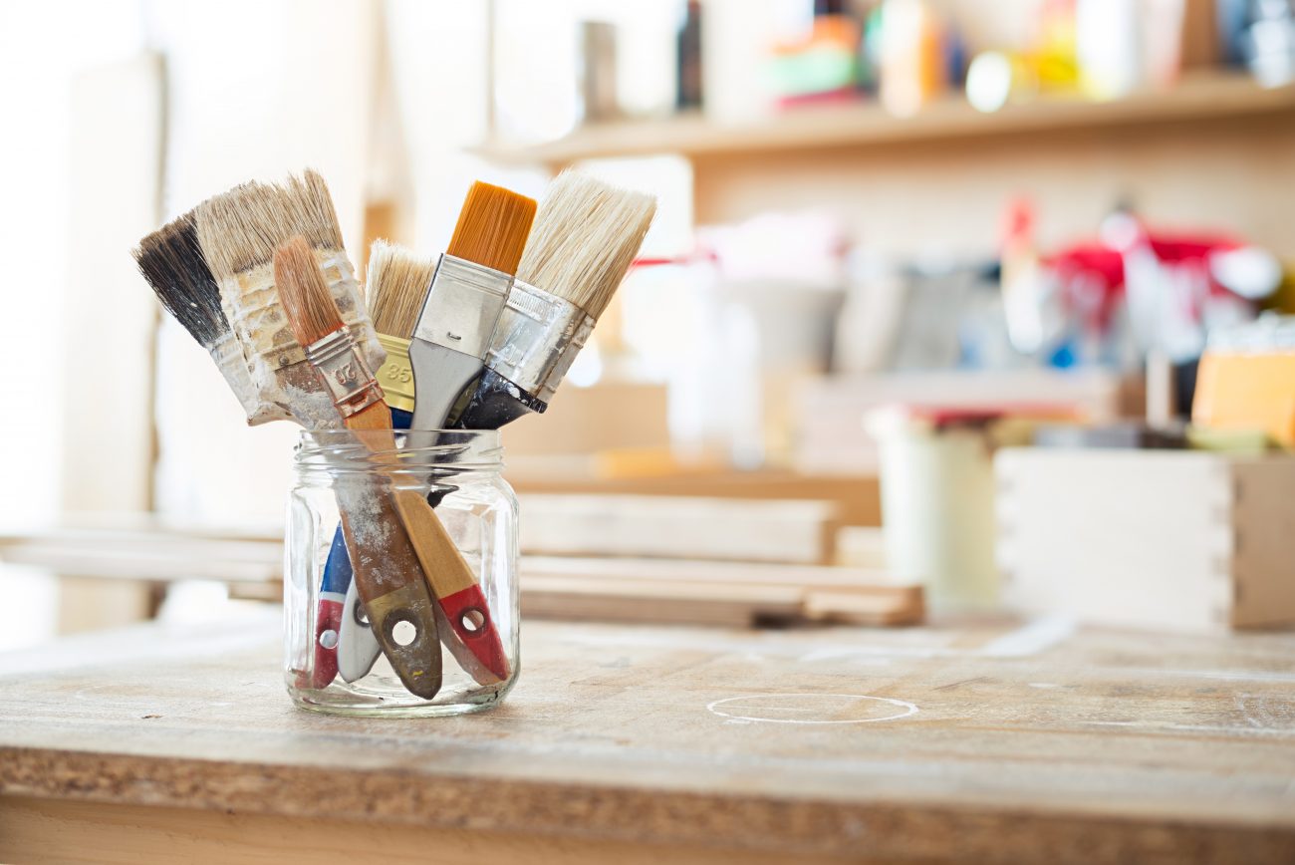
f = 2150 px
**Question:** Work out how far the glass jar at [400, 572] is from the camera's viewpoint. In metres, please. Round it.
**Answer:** It's about 0.86 metres away.

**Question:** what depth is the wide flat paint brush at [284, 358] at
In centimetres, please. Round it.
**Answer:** Around 86 centimetres.

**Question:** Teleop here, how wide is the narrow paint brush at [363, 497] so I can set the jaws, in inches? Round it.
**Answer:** About 1 inch across.

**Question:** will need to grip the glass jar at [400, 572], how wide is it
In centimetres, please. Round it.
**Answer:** Somewhere near 9 centimetres.

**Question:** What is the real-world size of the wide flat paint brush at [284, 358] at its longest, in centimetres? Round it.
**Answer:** It's 22 centimetres long.

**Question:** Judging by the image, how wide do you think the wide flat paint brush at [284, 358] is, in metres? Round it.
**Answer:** Looks like 0.05 metres.

